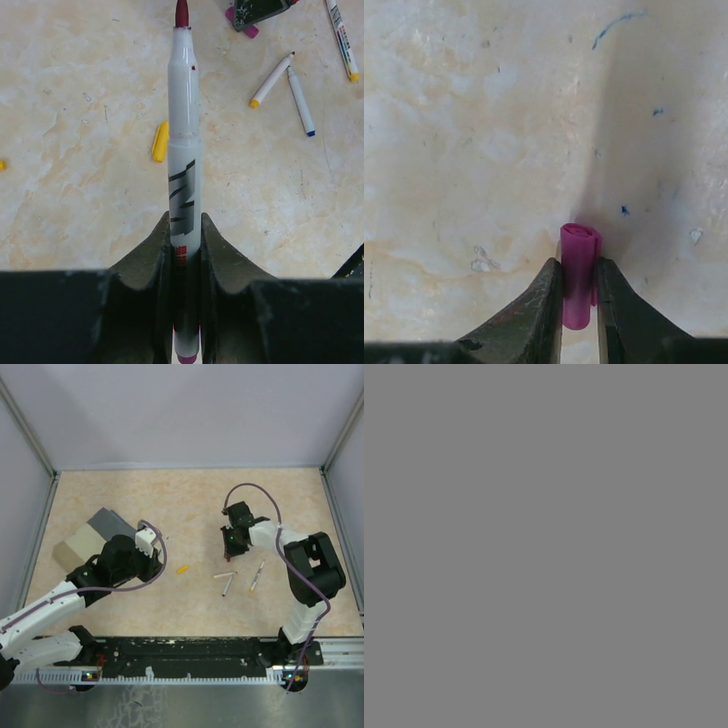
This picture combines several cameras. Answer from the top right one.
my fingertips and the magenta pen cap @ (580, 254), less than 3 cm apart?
yes
